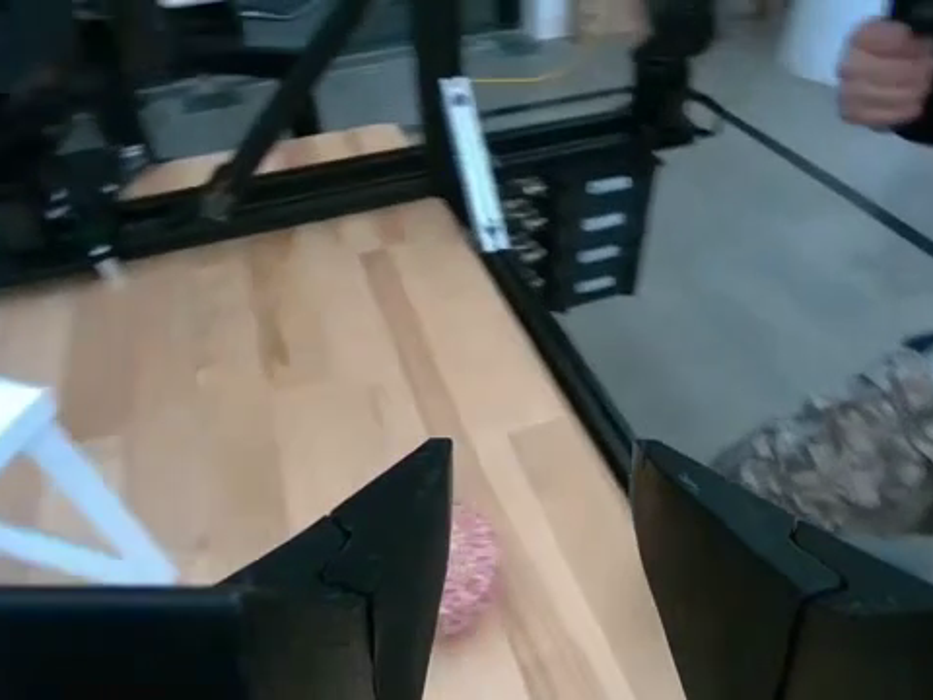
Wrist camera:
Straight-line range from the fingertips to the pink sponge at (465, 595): 229 millimetres.
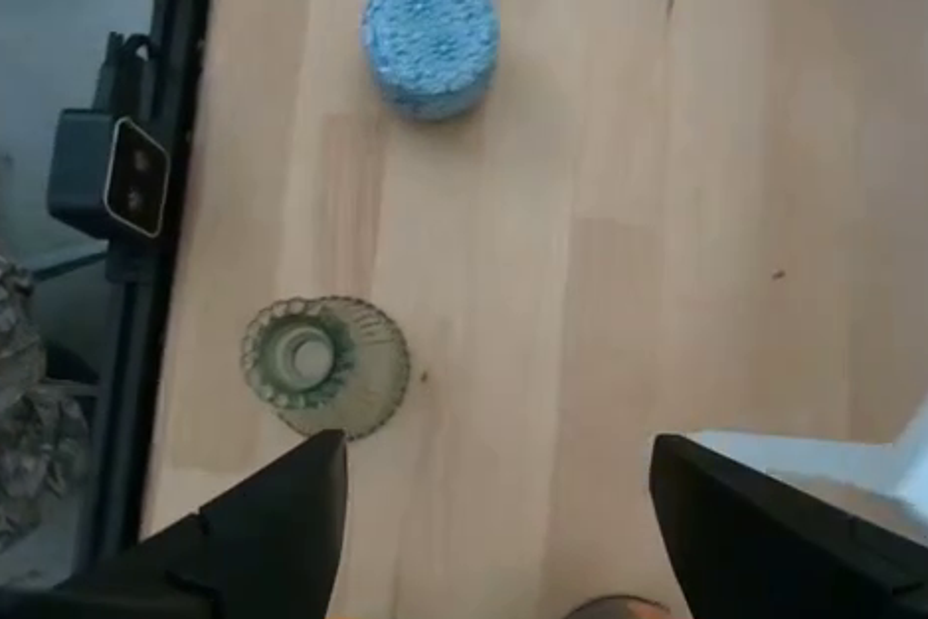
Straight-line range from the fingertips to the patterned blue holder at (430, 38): 233 millimetres.
